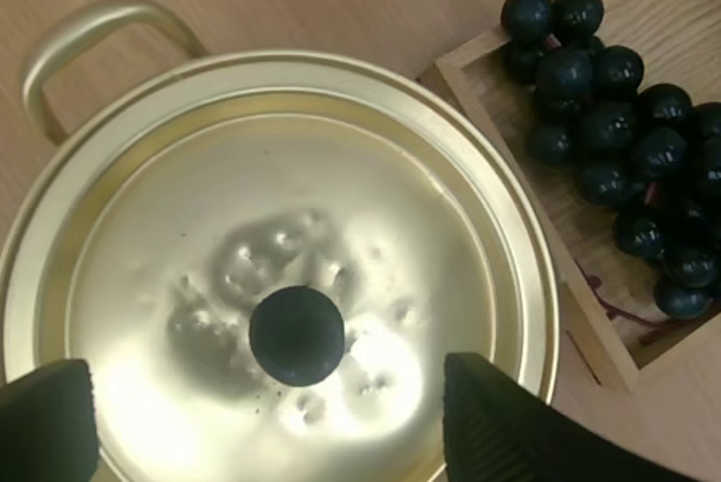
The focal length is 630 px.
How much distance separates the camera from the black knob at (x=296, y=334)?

Estimated at 16.3 cm.

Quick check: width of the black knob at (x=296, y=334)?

2.5 cm

